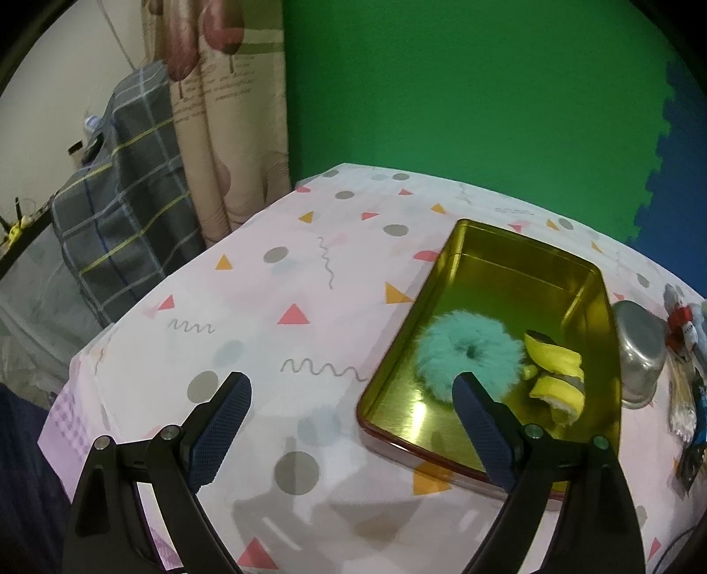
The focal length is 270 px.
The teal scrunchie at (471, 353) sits 180 mm from the camera.
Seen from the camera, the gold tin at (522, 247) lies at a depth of 246 mm.
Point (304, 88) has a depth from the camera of 475 mm.
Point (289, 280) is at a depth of 284 mm.
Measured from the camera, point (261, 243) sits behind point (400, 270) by 59 mm.
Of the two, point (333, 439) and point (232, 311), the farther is point (232, 311).
